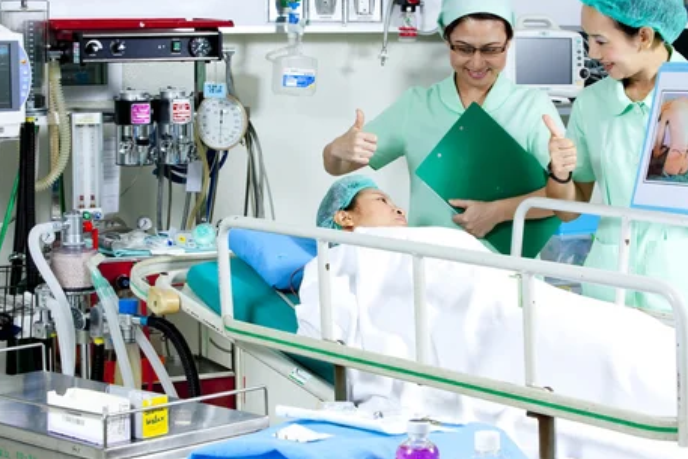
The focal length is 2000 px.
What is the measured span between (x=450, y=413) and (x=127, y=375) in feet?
4.65

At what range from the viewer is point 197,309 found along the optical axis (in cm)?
453

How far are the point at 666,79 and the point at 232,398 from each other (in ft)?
7.79

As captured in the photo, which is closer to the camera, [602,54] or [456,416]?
[456,416]

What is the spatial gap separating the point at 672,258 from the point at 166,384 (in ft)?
4.56

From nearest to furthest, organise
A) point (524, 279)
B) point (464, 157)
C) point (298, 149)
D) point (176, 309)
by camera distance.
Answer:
point (524, 279) → point (176, 309) → point (464, 157) → point (298, 149)

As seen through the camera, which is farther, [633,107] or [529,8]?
[529,8]

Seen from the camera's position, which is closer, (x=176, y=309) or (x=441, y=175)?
(x=176, y=309)

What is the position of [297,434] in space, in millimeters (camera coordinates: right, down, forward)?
(-73, 322, 3140)

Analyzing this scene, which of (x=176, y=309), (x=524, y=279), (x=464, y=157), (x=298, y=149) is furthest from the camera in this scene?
(x=298, y=149)

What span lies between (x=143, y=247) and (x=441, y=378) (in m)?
2.43

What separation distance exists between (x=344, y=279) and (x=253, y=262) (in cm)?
33

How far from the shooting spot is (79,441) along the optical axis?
3422 mm

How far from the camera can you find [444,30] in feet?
19.0

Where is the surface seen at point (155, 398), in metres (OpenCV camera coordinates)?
(-0.34, 0.31, 3.62)

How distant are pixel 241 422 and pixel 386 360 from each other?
372 mm

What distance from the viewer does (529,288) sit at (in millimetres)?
3604

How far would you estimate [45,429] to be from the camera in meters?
3.54

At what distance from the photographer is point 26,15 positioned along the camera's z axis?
6.17 meters

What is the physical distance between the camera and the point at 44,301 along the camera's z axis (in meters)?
5.49

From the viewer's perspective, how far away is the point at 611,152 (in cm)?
499

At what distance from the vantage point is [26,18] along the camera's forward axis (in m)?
6.17

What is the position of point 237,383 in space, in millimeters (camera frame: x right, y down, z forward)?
(-347, 498, 6481)
